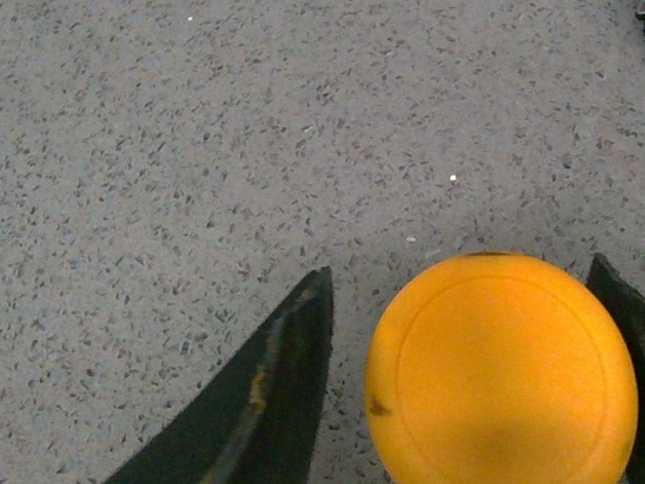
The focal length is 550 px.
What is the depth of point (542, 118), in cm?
19.2
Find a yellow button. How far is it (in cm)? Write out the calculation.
Location: (500, 385)
Edge pixels: (366, 370), (631, 370)
Span in pixels = 631 - 366 = 265 px
Physical span ≈ 3.7 cm
Depth = focal length * physical span / span in pixels = 550 * 3.7 / 265 = 7.7 cm
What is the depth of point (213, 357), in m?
0.159
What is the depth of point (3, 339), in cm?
16.6
